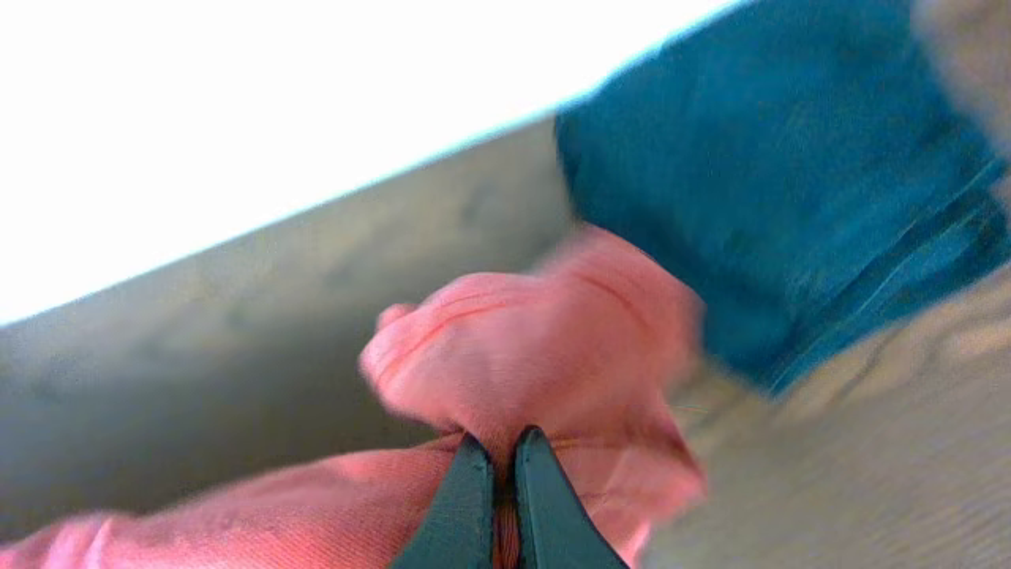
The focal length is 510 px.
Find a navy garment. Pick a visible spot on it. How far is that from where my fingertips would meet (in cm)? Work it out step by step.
Where the fingertips would meet: pixel (499, 470), depth ≈ 9.5 cm
Navy garment: pixel (774, 155), depth ≈ 33.9 cm
Forward = object depth - fingertip depth = 33.9 - 9.5 = 24.4 cm
Right of the fingertips ≈ 18.3 cm
Down from the fingertips ≈ -11.9 cm
Total distance = sqrt(forward^2 + right^2 + down^2) = sqrt(24.4^2 + 18.3^2 + (-11.9)^2) = 32.7 cm
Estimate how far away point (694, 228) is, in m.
0.320
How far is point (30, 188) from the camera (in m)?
0.427
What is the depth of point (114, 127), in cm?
40.3
